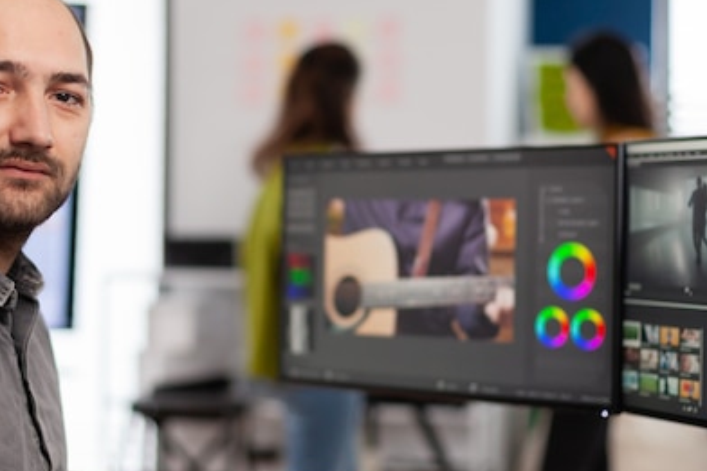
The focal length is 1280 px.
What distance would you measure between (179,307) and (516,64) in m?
2.00

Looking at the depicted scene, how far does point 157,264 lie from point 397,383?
11.5 ft

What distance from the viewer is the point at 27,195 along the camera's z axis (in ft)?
4.17

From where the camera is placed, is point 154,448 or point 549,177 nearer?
point 549,177

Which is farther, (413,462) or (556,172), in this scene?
(413,462)

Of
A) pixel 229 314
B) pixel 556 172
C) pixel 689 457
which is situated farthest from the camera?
pixel 229 314

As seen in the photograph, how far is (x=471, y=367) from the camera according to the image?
5.68 ft

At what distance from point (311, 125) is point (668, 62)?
8.45 ft

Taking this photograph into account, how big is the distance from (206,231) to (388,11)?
3.49 feet

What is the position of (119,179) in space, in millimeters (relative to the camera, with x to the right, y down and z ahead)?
(-950, -227, 5174)

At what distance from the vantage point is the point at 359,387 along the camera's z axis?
182 cm

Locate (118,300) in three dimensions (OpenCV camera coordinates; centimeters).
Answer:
(-96, 26, 518)

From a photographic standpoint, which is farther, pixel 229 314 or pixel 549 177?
pixel 229 314

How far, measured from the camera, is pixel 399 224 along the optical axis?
1795 mm

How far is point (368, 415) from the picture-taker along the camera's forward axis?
14.5 feet

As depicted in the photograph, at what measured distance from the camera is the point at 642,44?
5.56 m

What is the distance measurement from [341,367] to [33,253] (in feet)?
8.53

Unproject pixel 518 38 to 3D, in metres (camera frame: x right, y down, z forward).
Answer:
(0.71, -0.84, 5.51)

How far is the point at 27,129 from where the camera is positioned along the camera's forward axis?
1256 millimetres

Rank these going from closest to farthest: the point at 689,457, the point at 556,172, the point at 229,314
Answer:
the point at 556,172, the point at 689,457, the point at 229,314

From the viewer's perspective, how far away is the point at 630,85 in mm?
3349

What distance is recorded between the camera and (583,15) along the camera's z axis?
5.63 m

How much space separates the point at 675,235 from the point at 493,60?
320cm
